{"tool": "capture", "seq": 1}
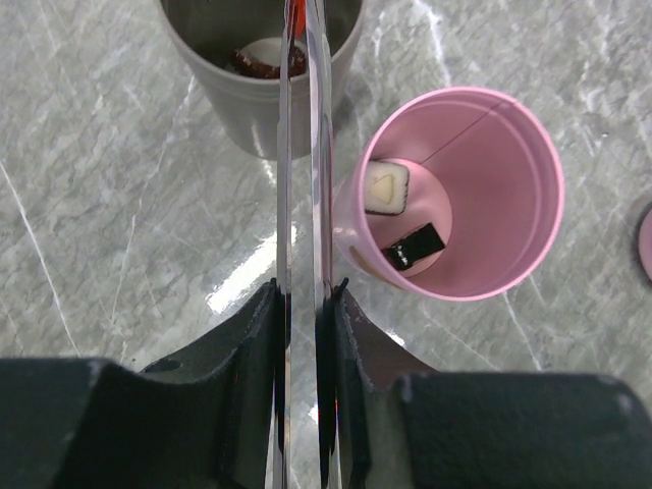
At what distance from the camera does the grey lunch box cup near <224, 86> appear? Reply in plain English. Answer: The depth is 8.0 inches.
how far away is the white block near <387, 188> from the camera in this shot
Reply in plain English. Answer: Roughly 12.6 inches.
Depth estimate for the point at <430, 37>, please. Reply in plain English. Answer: I'd estimate 13.9 inches.
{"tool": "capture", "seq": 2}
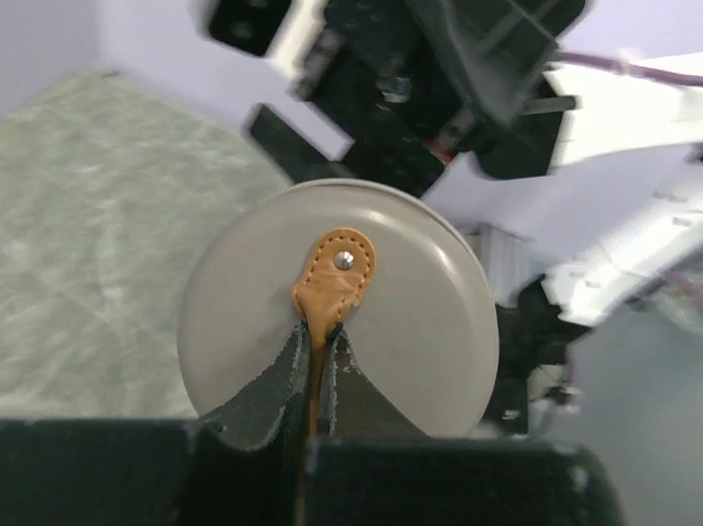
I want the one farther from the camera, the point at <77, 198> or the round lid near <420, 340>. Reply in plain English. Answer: The point at <77, 198> is more distant.
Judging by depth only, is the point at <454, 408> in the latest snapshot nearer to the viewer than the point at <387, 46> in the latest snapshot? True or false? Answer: True.
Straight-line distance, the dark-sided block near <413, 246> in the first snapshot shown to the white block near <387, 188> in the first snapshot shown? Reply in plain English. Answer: I'd say 2.0 inches.
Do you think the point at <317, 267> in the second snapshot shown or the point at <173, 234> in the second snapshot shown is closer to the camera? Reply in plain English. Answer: The point at <317, 267> in the second snapshot shown is closer to the camera.
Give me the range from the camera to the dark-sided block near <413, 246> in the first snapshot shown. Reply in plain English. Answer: The dark-sided block near <413, 246> in the first snapshot shown sits about 12.0 inches away.
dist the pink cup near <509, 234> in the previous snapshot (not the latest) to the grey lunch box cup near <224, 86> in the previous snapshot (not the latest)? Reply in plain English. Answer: The distance is about 7.1 inches.
